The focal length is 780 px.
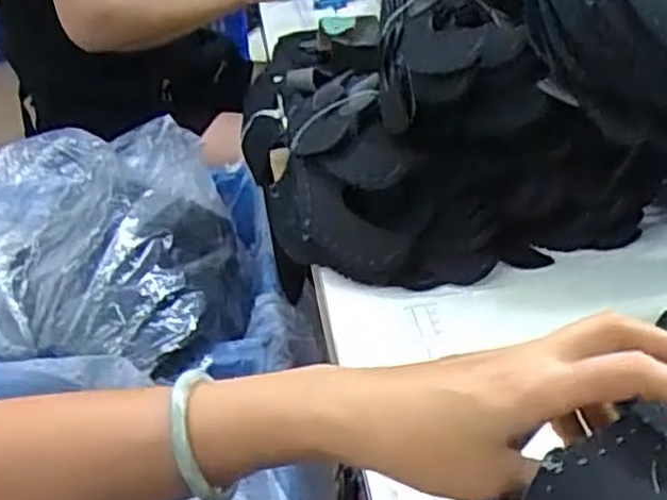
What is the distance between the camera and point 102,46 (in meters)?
1.120

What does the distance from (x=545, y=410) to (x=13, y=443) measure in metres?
0.244

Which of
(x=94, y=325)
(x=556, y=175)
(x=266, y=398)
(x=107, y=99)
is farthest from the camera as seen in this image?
(x=107, y=99)

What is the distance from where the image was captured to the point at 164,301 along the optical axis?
761 mm

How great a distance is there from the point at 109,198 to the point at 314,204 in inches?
14.18

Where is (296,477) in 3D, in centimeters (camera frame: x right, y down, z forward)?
(-3.1, 18.8, 64.9)

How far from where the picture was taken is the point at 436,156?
53.3 cm

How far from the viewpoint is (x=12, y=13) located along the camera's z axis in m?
1.261

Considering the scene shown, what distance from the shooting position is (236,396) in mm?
349

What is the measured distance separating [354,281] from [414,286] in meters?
0.041

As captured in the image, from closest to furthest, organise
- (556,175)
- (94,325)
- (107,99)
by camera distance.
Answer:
(556,175) < (94,325) < (107,99)

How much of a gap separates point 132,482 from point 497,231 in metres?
0.314

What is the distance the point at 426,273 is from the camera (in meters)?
0.531

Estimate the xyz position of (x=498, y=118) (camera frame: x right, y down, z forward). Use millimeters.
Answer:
(108, -86, 515)

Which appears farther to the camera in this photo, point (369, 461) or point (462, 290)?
point (462, 290)

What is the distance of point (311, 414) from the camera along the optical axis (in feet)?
1.096

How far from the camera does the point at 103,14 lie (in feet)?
3.570

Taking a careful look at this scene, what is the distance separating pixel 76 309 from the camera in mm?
771

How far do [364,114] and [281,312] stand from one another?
0.312 meters

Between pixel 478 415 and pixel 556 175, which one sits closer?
pixel 478 415

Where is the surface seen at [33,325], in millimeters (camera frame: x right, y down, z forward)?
(-310, 78, 808)

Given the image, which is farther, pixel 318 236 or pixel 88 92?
pixel 88 92

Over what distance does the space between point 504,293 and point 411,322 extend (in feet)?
0.223
